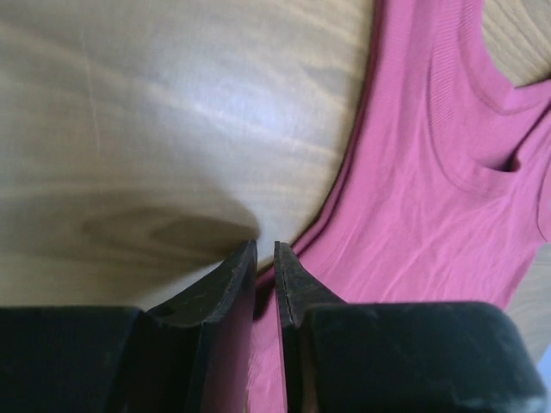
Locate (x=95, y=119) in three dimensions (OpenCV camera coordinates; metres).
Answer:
(-0.056, -0.028, 0.102)

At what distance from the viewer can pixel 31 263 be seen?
0.107 meters

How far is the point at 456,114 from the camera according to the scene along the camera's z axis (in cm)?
19.9

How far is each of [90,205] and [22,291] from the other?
0.117 ft

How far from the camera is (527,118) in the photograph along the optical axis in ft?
0.791

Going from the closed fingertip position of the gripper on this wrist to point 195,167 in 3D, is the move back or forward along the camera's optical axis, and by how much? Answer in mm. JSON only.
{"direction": "back", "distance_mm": 24}

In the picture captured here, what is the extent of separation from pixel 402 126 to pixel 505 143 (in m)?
0.118

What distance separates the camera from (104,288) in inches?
4.87

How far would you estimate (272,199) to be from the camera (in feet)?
0.492

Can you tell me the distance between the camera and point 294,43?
12.8cm

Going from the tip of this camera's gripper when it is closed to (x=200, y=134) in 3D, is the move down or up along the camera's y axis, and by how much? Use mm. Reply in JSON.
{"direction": "up", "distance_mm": 44}

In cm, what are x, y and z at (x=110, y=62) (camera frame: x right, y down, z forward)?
(-5.0, -4.4, 9.9)

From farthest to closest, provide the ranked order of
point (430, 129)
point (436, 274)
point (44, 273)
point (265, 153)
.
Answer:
point (436, 274)
point (430, 129)
point (265, 153)
point (44, 273)

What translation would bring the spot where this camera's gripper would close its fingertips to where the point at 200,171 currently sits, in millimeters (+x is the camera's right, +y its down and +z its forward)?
(-23, -31, -23)

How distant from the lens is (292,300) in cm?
8.0

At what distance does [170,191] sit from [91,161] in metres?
0.028

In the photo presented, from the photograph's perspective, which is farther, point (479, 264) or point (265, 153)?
point (479, 264)

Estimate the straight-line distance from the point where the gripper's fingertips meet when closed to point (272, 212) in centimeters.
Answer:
1.7

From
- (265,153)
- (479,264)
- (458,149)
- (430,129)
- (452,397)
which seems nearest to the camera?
(452,397)

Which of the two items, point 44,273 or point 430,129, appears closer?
point 44,273

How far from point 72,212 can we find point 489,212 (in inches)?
11.17

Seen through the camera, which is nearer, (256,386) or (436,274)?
(256,386)

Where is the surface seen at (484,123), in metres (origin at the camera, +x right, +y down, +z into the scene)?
(0.135, -0.057, 0.218)

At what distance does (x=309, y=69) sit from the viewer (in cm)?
13.5

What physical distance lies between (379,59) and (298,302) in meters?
0.120

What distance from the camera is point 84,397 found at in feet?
0.095

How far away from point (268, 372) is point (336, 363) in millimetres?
183
